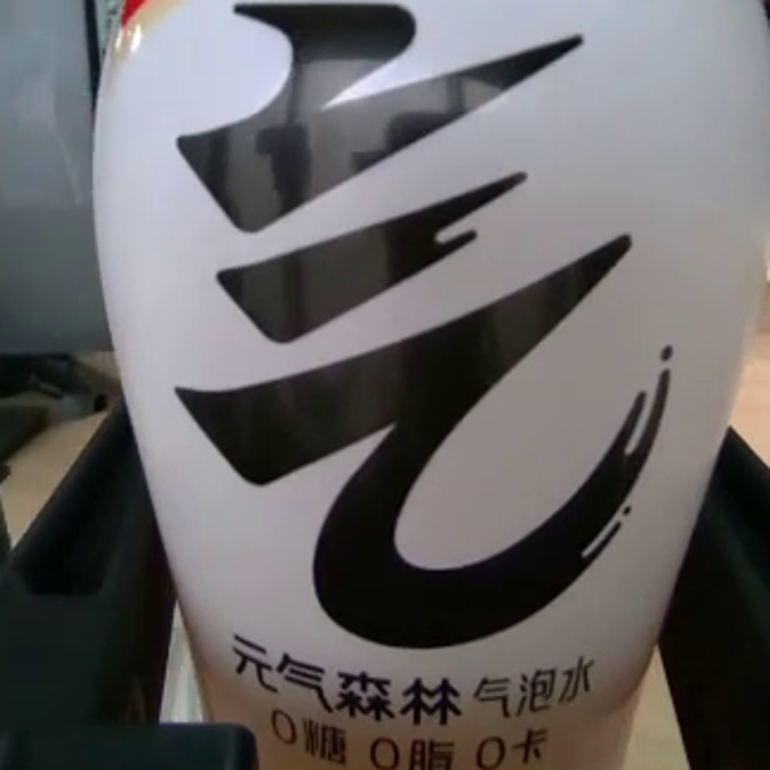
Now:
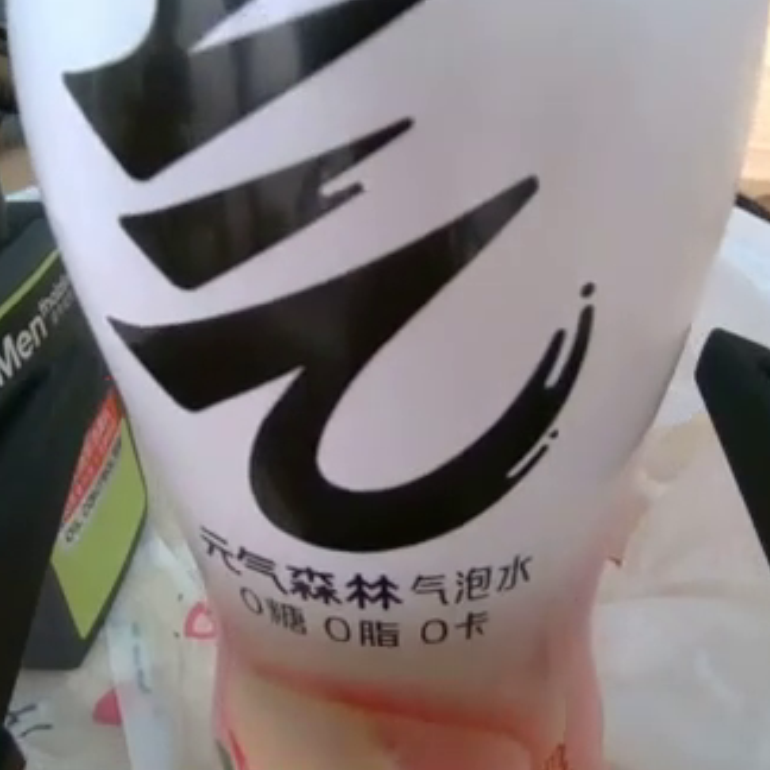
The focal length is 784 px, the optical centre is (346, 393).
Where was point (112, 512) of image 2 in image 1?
out of view
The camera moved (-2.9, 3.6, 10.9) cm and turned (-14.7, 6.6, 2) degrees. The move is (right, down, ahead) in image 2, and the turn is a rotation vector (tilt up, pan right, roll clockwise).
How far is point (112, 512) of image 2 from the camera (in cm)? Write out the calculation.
In image 1: out of view, so can't triangulate
Depth by eye ≈ 19.5 cm
